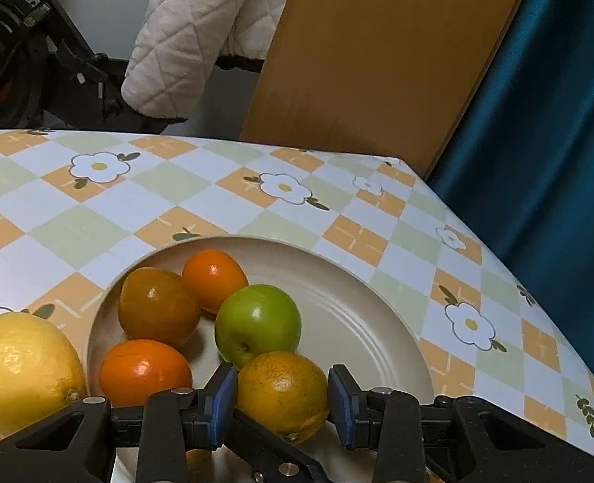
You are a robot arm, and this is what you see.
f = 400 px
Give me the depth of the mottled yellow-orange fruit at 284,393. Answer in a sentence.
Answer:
The distance between the camera and the mottled yellow-orange fruit at 284,393 comes out to 5.8 in.
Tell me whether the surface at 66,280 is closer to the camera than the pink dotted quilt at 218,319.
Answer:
I'd need a view that shows the pink dotted quilt, and this one doesn't.
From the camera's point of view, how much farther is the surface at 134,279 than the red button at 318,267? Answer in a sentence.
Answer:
This photo doesn't show any red button.
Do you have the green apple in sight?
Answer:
yes
